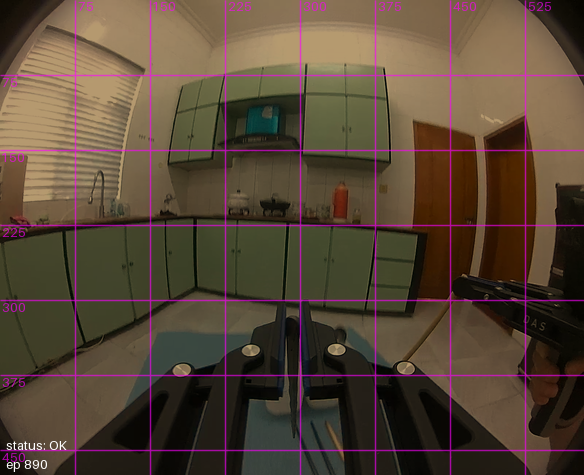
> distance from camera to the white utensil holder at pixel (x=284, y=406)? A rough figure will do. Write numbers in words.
thirty-one centimetres
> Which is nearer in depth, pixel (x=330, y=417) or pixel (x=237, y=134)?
pixel (x=330, y=417)
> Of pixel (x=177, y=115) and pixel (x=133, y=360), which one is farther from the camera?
pixel (x=177, y=115)
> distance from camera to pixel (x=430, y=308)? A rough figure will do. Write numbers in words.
one hundred ninety-eight centimetres
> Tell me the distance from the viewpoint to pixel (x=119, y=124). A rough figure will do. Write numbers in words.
one hundred thirty-five centimetres
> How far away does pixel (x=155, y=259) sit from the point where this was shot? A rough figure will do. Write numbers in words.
one hundred fifty-three centimetres
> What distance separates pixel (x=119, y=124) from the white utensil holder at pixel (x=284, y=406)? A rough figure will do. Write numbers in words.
two hundred thirty-five centimetres
